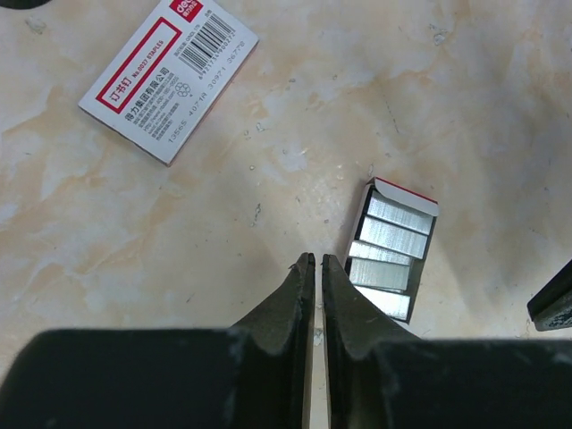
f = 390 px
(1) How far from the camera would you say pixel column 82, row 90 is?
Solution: 0.163 m
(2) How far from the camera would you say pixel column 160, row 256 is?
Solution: 0.168 m
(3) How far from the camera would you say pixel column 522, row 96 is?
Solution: 0.218 m
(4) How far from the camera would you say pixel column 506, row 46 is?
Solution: 0.216 m
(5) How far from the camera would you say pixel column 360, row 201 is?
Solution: 0.190 m
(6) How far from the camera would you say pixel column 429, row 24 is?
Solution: 0.204 m
